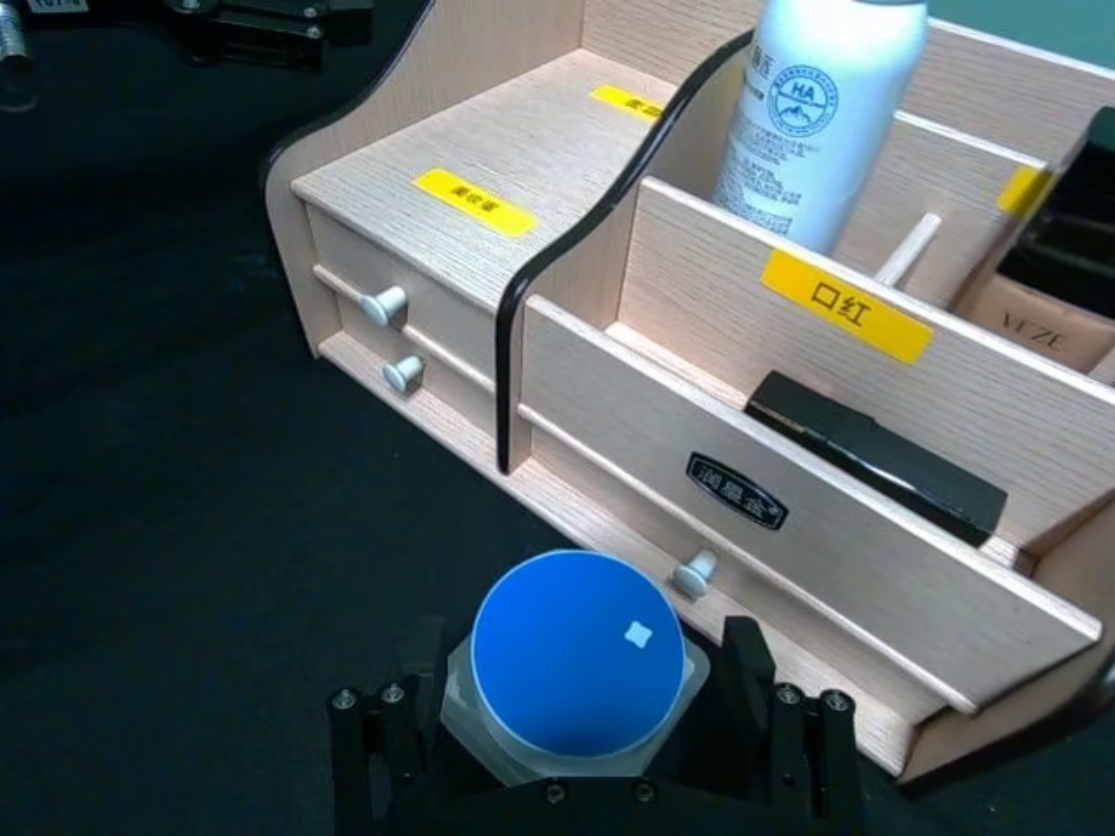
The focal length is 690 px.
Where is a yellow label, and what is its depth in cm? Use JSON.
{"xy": [804, 283], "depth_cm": 20.0}
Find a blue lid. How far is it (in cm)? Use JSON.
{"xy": [579, 648], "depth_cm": 16.9}
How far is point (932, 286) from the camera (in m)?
0.237
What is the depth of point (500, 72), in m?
0.299
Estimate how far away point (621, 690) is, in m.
0.163
